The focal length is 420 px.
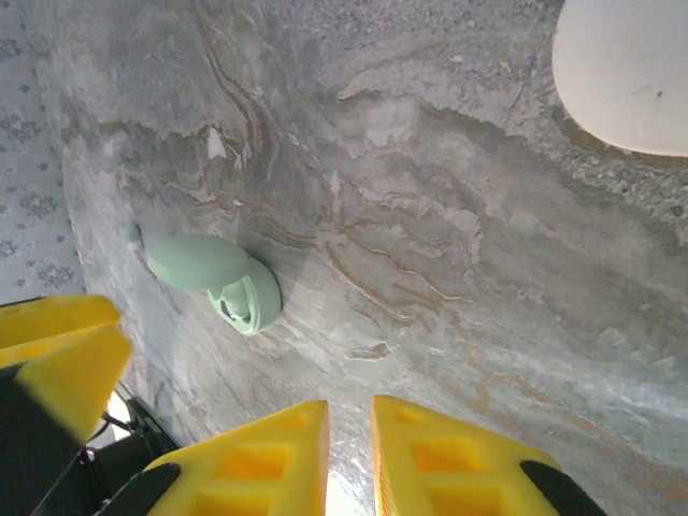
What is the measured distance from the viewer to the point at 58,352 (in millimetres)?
148

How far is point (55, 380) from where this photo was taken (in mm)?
143

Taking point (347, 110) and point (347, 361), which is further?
point (347, 361)

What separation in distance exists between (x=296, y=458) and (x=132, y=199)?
1.227 ft

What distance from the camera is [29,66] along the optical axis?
2.038ft

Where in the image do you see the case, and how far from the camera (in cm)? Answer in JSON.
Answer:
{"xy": [245, 296], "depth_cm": 21.2}

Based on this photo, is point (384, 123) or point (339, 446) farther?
point (339, 446)

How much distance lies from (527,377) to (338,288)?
8.5cm

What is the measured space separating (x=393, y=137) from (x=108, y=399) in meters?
0.146

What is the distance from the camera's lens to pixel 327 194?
0.576 feet

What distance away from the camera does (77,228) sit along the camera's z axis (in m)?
0.604

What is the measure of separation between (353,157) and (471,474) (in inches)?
4.81

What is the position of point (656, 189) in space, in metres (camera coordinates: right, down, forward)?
(0.069, -0.015, 0.092)

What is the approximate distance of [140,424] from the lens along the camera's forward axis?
527mm

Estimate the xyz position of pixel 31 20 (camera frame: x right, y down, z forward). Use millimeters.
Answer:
(-405, -307, 538)

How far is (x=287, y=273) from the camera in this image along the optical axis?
0.212 metres

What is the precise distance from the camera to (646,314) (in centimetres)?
9.8

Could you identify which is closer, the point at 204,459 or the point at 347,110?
the point at 204,459
